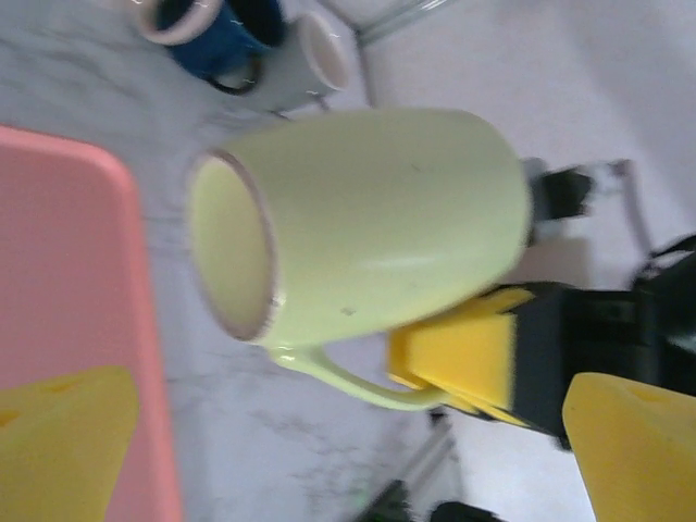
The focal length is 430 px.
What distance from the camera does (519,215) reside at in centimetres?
15.1

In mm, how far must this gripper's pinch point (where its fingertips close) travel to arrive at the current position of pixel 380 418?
509

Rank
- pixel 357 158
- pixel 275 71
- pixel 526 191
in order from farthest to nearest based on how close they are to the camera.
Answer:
pixel 275 71 → pixel 526 191 → pixel 357 158

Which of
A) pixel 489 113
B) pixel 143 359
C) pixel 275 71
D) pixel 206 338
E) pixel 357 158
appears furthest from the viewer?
pixel 489 113

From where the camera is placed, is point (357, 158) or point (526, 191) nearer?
point (357, 158)

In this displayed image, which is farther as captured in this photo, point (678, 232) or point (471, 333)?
point (678, 232)

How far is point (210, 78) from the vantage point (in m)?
0.401

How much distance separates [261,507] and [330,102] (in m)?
0.519

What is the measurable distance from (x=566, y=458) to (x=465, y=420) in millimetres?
162

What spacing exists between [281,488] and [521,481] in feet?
1.612

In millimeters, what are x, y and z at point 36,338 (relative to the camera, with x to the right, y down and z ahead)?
(-188, 48, 255)

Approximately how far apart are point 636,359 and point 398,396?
9.9 cm

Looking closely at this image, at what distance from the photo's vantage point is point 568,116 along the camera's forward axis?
648 millimetres

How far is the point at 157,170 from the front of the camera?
35.3 centimetres

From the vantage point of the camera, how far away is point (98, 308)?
28.8 cm

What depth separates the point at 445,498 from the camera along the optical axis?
0.685m

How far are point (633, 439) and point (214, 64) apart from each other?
1.355ft

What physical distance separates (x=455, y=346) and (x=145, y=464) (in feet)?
0.824

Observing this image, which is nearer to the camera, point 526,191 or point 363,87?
point 526,191

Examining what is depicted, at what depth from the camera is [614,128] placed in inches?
24.28

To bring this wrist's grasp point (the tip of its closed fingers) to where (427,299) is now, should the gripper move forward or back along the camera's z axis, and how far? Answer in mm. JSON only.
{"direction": "forward", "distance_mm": 42}

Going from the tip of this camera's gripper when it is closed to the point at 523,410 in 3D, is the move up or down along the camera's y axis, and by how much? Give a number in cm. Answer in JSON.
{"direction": "down", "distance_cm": 2.7}

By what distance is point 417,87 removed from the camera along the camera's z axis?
2.540 feet

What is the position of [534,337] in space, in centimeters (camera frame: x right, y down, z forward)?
(7.3, 3.1, 16.5)

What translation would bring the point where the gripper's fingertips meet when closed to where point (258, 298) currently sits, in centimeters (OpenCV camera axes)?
(-2.5, -1.9, 1.9)

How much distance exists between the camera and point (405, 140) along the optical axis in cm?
12.9

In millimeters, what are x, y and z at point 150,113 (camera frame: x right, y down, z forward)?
(-166, -124, 359)
